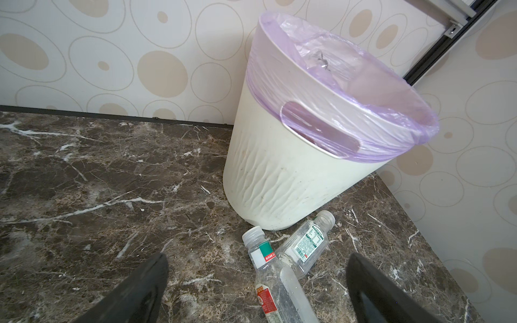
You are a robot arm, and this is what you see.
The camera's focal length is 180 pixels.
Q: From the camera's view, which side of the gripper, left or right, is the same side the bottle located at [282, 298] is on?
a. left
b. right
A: b
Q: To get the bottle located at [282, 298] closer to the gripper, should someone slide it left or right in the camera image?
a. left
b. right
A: a
